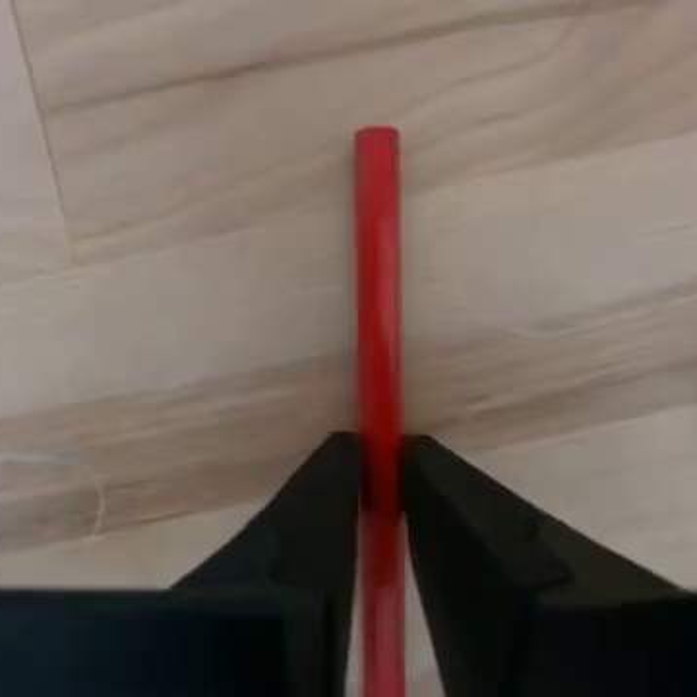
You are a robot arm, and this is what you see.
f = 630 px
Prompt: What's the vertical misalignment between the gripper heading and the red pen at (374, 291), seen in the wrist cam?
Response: Approximately 3.0 centimetres up.

